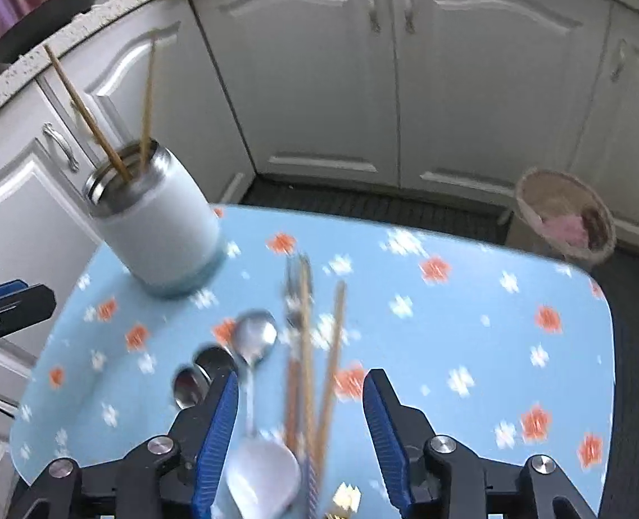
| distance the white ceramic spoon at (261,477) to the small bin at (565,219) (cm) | 84.8 |
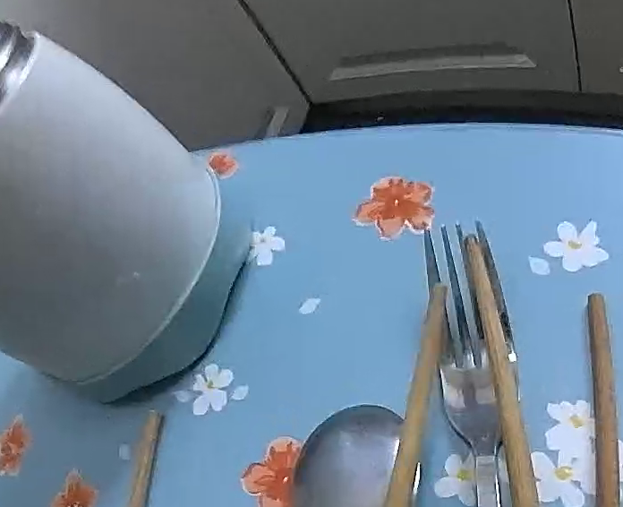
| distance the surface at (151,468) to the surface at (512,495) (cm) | 12.9 |
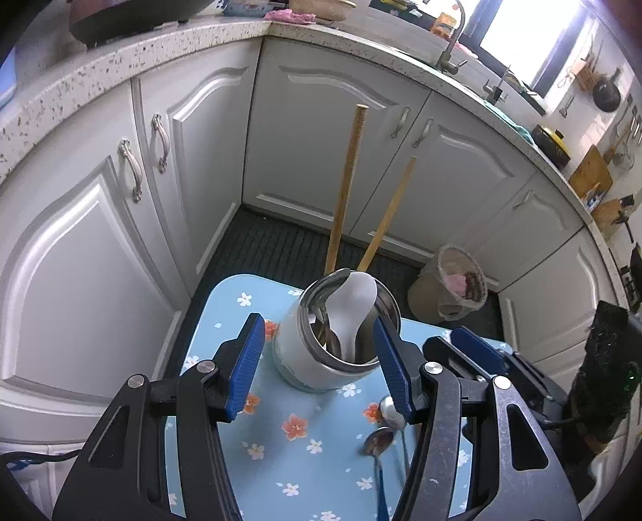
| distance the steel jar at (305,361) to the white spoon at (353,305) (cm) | 6.0 |
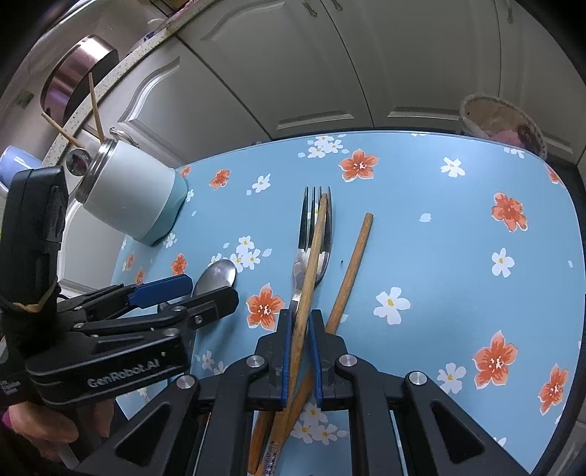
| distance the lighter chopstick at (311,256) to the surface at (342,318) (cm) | 4.1 |
